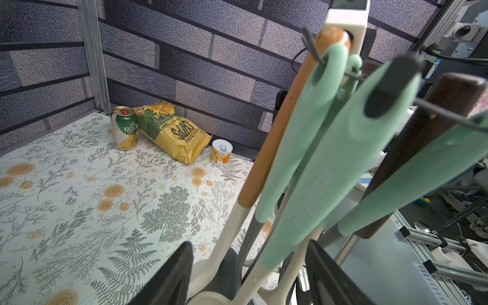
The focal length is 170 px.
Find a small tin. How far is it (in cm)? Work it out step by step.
Location: (222, 153)
Edge pixels: (211, 149), (230, 155)
Size in pixels = sqrt((230 - 211)**2 + (155 - 149)**2) = 20 px
Physical size ~ 7.0 cm
Depth = focal length * physical size / size in pixels = 170 * 7.0 / 20 = 59.5 cm
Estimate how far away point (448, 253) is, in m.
0.593
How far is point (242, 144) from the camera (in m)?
0.764
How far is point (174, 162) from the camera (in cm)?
56.9
